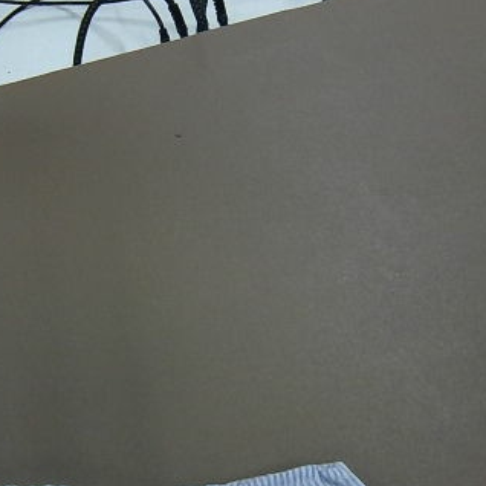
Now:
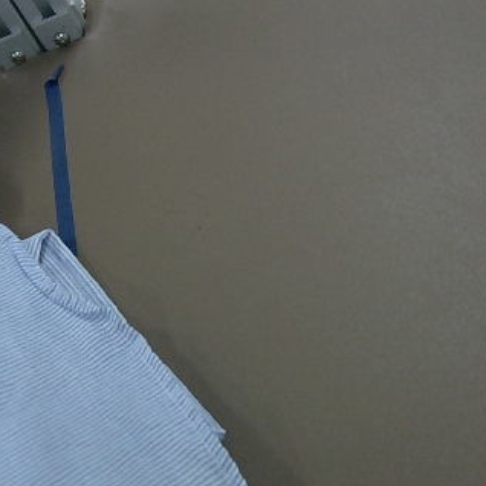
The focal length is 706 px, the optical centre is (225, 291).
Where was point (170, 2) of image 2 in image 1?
[9, 107]
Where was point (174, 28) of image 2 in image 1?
[7, 141]
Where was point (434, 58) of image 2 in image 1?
[272, 235]
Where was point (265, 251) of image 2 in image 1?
[50, 452]
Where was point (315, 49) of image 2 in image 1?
[151, 198]
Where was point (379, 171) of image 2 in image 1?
[191, 369]
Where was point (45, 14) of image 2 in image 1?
out of view
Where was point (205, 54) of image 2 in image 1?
[34, 181]
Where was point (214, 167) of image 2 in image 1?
[15, 329]
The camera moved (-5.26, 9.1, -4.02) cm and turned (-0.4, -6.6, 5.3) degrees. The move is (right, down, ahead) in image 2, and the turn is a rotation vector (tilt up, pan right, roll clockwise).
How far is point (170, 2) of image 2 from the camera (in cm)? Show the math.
Match in image 1: (9, 107)
Lens distortion: small
Without the rotation = (9, 107) rotated by (0.4, 6.6, -5.3) degrees = (79, 124)
Shift in y = 124 − 2 = 122 px
Pixels from centre = 124 − 291 = -167 px
Depth = (focal length × move down − pixels from centre × move ahead) ÷ shift = (706 × 9.1 − (-167) × (-4.02)) ÷ 122 = (6424.6 − 671.34) ÷ 122 = 5753.26 ÷ 122 = 47.2 cm
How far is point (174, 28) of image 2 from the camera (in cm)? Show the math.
Match in image 1: (7, 141)
Lens distortion: small
Without the rotation = (7, 141) rotated by (0.4, 6.6, -5.3) degrees = (80, 157)
Shift in y = 157 − 28 = 129 px
Pixels from centre = 157 − 291 = -134 px
Depth = (focal length × move down − pixels from centre × move ahead) ÷ shift = (706 × 9.1 − (-134) × (-4.02)) ÷ 129 = (6424.6 − 538.68) ÷ 129 = 5885.92 ÷ 129 = 45.6 cm
